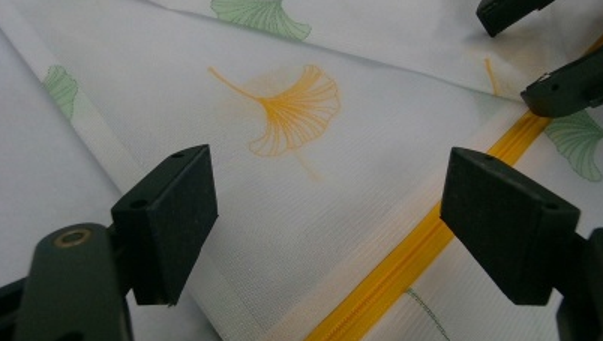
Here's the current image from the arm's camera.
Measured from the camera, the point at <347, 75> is 0.15m away.
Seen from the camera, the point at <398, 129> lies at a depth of 0.14m.
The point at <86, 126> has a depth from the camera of 0.13m.
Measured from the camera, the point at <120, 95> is 0.14m away.
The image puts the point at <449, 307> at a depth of 0.11m.
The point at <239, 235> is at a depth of 0.12m.
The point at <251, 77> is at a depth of 0.15m.
